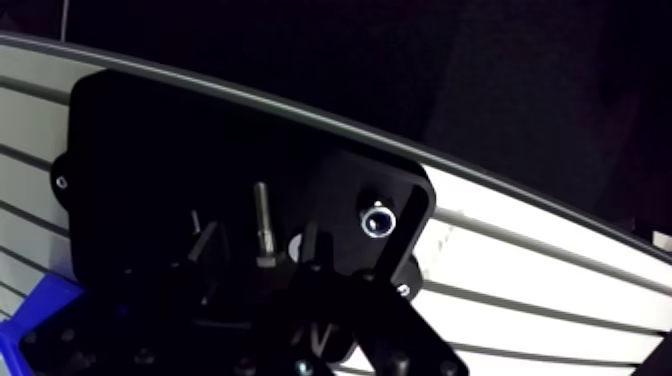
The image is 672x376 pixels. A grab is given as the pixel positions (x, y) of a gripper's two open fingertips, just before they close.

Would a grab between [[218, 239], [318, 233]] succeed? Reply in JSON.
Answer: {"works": true}

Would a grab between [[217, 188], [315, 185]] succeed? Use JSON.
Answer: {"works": false, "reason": "slips"}

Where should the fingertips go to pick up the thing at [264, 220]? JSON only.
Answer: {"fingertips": [[222, 231], [315, 234]]}

